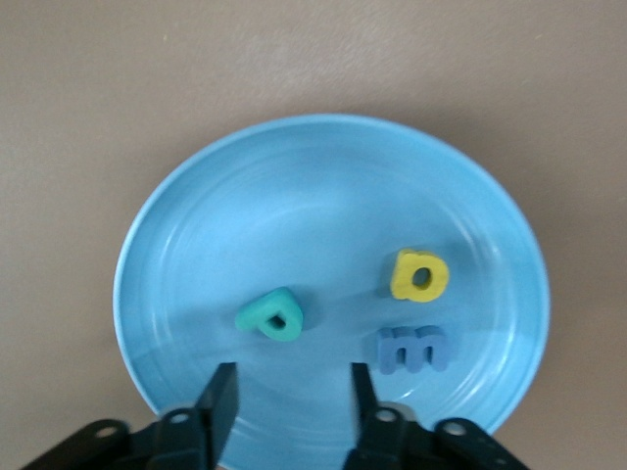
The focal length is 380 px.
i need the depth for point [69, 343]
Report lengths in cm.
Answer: ~21.1cm
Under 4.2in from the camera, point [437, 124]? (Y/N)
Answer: N
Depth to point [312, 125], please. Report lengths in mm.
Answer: ~145mm
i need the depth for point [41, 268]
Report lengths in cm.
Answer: ~19.6cm
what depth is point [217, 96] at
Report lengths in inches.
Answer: ~6.6in
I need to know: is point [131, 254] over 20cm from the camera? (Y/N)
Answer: N
